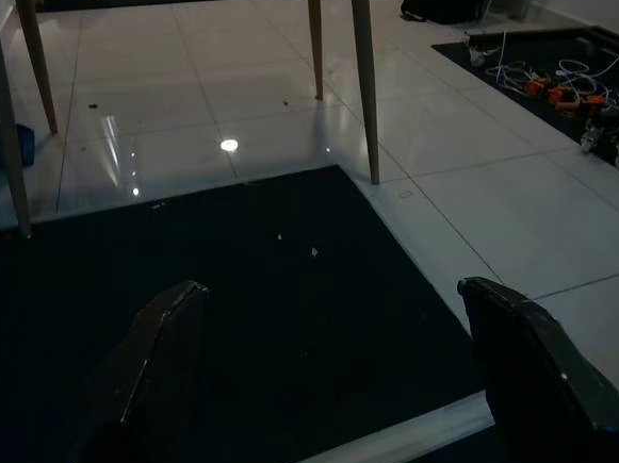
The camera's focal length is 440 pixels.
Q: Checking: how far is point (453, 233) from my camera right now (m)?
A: 1.24 metres
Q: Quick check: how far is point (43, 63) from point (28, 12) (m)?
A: 0.17 metres
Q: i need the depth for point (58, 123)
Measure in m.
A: 1.63 metres
